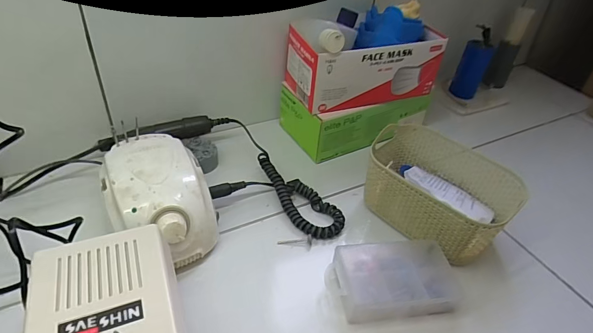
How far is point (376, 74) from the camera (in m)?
0.49
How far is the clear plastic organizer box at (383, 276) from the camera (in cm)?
39.0
